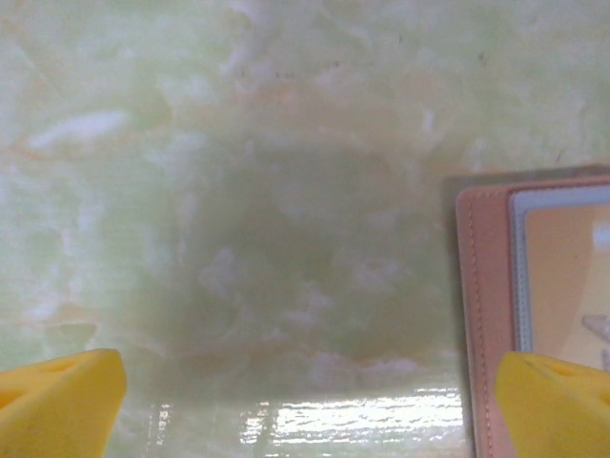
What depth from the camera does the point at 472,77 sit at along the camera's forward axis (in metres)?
0.126

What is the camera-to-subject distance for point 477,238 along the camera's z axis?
4.94 inches

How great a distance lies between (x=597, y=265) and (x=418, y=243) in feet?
0.211

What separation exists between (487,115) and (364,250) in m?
0.062

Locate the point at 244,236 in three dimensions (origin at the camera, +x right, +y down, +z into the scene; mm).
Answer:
(-19, 2, 120)

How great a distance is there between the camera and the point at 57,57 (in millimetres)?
116

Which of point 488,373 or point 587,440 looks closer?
point 587,440

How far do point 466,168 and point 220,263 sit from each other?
0.087 m

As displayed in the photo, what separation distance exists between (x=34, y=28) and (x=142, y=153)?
50mm

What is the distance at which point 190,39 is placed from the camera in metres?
0.119

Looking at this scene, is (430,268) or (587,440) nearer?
(587,440)

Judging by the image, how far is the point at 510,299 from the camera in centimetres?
12.6

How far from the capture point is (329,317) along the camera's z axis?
121 mm

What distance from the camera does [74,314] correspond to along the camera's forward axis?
11.5 cm

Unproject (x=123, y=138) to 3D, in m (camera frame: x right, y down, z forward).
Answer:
(-0.057, -0.028, 0.117)

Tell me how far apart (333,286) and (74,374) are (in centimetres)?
7.3

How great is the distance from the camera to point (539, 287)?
0.416 feet

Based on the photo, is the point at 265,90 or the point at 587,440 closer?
the point at 587,440

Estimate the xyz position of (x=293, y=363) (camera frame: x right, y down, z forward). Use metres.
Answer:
(-0.004, 0.043, 0.120)

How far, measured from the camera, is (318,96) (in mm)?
122

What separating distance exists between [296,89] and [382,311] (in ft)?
0.255
